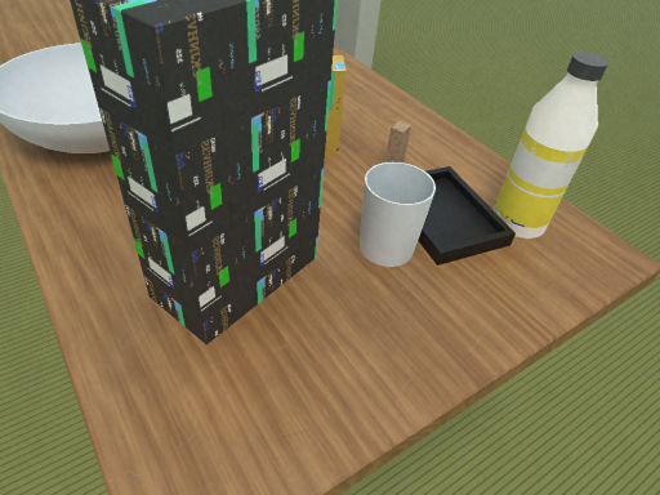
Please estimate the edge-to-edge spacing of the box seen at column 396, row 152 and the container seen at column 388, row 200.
109 millimeters

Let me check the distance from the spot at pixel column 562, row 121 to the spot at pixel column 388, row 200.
173 millimeters

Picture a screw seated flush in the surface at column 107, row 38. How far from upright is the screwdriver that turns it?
90°

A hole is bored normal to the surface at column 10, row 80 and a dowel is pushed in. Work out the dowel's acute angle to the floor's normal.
75°

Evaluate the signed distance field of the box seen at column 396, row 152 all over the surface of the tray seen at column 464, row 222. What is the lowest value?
33 millimeters

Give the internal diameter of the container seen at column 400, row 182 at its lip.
62 millimeters

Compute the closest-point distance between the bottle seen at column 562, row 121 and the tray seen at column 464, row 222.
6 millimeters

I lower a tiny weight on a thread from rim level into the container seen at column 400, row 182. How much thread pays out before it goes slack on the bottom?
80 millimeters

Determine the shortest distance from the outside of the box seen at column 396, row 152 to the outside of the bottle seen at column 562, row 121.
125 millimeters

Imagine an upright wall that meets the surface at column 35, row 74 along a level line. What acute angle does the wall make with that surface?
22°

